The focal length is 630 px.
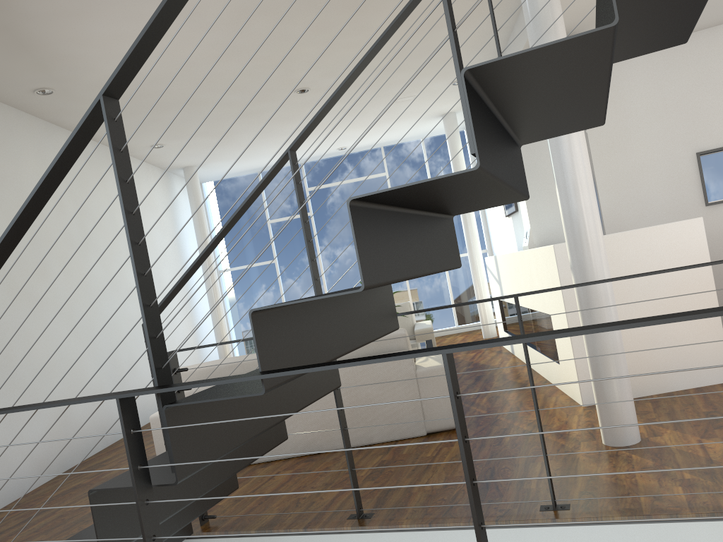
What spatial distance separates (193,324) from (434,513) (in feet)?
16.5

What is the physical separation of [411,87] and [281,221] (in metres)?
2.92

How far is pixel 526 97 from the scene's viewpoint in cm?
131

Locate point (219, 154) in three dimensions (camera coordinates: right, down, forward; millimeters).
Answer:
(-1480, -1378, 6509)

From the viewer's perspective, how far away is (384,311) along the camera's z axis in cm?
197

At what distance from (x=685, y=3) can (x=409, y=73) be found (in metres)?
3.76

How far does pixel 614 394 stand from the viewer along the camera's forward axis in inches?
98.4

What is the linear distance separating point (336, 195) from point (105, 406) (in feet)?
13.2

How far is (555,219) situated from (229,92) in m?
2.74

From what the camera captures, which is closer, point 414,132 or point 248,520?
point 248,520

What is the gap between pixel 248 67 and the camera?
423cm

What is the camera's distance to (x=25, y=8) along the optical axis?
9.71 feet

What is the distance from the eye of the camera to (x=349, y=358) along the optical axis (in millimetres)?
3306

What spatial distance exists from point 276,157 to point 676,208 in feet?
13.8

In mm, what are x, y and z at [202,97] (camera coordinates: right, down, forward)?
(-1182, -1414, 4648)

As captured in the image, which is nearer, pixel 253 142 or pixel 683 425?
pixel 683 425

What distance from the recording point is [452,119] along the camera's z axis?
6557 millimetres

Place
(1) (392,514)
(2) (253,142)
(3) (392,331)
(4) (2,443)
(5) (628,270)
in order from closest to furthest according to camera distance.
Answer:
1. (3) (392,331)
2. (1) (392,514)
3. (5) (628,270)
4. (4) (2,443)
5. (2) (253,142)

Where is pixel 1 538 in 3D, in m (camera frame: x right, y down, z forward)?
(-1.63, 1.14, 2.82)

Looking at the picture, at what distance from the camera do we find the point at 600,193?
16.2ft

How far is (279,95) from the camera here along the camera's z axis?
4.95 meters

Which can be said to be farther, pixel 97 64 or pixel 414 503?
pixel 97 64

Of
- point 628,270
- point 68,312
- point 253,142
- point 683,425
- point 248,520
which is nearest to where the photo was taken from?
point 248,520
